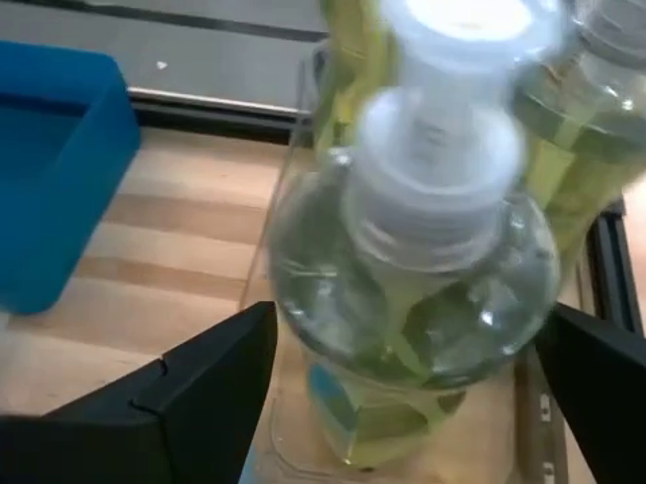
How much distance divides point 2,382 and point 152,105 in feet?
0.74

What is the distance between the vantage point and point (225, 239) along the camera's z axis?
33.0cm

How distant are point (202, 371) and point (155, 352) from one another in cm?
24.0

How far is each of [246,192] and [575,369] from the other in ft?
0.97

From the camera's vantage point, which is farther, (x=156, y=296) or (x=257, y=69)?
(x=257, y=69)

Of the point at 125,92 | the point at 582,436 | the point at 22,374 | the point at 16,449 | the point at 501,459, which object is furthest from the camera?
the point at 125,92

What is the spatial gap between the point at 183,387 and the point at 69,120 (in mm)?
408

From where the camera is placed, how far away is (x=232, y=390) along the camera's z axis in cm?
8.1

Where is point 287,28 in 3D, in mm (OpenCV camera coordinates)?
(-145, -892, 1843)

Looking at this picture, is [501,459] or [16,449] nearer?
[16,449]

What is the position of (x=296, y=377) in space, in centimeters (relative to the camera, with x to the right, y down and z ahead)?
(-1.6, 8.5, 27.6)

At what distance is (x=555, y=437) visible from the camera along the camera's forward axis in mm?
235

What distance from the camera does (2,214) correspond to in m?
0.35

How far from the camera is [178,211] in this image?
34.4cm

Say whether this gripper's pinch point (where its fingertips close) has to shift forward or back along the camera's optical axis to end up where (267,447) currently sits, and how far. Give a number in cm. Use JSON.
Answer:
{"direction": "forward", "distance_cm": 14.9}

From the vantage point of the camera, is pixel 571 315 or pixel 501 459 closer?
pixel 571 315

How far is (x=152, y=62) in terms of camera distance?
1754mm

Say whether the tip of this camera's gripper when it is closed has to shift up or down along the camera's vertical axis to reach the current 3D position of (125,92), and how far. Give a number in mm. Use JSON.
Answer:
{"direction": "up", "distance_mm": 130}

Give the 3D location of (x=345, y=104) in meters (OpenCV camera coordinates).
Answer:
(0.012, -0.069, 0.218)

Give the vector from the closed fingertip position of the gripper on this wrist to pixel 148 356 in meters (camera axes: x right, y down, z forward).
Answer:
(-0.132, 0.054, 0.181)

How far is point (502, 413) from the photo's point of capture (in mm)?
256

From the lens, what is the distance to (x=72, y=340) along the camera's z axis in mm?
296

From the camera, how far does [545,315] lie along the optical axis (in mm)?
92

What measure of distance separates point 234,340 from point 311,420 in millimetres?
199

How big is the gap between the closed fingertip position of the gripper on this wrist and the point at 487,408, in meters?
0.19

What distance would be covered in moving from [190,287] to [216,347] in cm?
24.2

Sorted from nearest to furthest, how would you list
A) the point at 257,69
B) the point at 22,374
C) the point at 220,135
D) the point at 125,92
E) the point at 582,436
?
the point at 582,436
the point at 22,374
the point at 125,92
the point at 220,135
the point at 257,69
